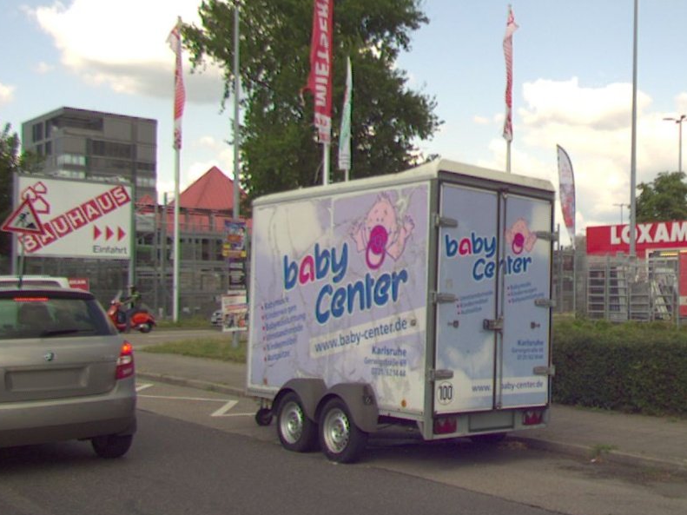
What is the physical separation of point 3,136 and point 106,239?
1503 cm

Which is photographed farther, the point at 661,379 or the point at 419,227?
the point at 661,379

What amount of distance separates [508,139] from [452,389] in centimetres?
2529

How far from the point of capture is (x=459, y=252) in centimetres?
749

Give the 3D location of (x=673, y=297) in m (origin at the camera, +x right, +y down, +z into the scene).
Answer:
(9.38, 1.12, 23.54)

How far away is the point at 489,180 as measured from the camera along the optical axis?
25.4 feet

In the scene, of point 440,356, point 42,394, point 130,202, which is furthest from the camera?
point 130,202

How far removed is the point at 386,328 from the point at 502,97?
2494 centimetres

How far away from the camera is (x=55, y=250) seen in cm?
3499

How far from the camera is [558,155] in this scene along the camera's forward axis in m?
25.7

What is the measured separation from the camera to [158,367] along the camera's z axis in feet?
24.6

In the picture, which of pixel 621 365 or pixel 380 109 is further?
pixel 380 109

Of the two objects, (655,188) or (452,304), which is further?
(655,188)

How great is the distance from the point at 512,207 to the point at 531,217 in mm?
270

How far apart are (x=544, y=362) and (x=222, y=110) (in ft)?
154

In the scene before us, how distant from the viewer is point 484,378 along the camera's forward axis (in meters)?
7.61

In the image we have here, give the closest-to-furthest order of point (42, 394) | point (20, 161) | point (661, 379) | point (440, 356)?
point (42, 394) < point (440, 356) < point (661, 379) < point (20, 161)

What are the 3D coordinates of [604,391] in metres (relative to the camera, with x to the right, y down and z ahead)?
(3.25, 1.63, 10.45)

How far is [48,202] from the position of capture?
1374 inches

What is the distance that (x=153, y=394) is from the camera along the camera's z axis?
7.24 metres

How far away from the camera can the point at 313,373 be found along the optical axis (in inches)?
342

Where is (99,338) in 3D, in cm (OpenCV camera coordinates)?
(-182, 60, 715)

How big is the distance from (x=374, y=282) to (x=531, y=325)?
150cm
